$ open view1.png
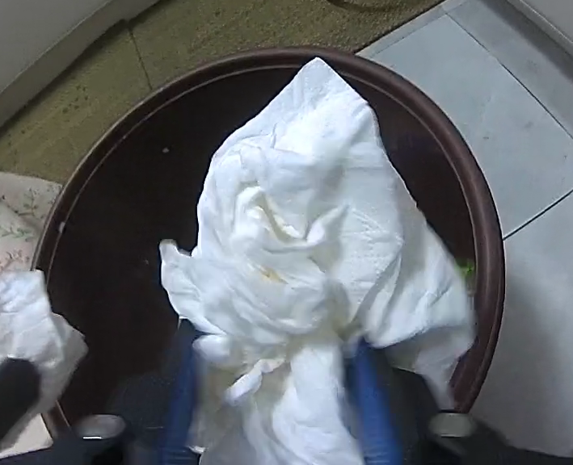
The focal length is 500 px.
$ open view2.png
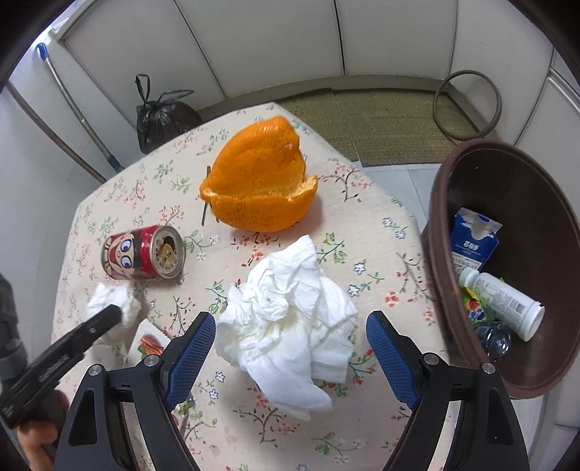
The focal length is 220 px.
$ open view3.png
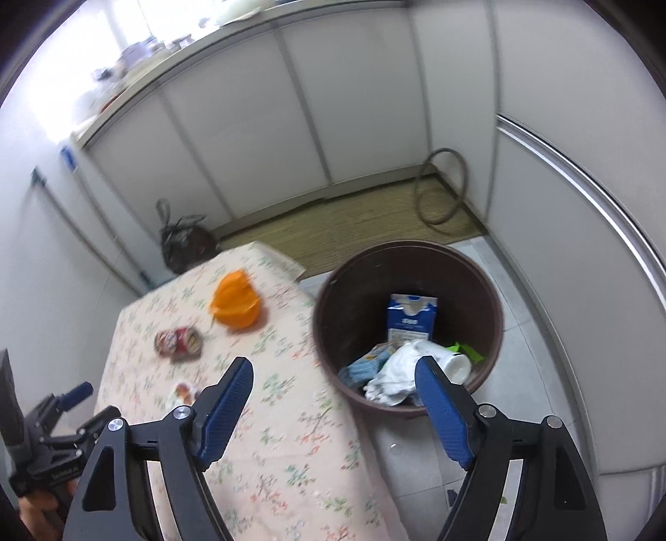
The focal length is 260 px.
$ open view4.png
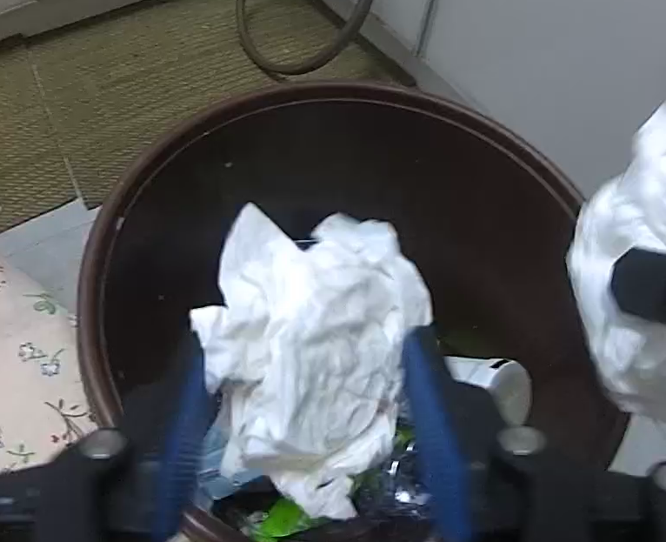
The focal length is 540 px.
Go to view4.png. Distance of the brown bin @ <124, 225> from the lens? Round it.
~23 cm
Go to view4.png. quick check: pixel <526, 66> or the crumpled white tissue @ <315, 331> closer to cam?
the crumpled white tissue @ <315, 331>
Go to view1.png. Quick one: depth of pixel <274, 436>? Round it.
~10 cm
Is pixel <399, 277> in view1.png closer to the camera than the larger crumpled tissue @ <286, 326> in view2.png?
yep
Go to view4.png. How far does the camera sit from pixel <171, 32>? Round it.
~74 cm
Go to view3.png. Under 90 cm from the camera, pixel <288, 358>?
yep
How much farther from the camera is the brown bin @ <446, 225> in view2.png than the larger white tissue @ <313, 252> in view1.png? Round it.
3 cm
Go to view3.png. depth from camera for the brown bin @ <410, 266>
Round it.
~42 cm
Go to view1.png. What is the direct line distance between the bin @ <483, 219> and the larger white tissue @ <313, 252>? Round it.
~12 cm
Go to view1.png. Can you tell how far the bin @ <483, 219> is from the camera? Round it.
~19 cm
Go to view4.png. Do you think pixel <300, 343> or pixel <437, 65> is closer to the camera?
pixel <300, 343>
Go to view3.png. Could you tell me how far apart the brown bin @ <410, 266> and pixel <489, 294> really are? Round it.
~15 cm
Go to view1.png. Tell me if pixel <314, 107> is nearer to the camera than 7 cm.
nope
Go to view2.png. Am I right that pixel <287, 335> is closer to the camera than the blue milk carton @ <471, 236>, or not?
yep
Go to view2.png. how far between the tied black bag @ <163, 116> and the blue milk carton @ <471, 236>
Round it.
~76 cm
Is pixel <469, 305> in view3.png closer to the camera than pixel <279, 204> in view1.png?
nope
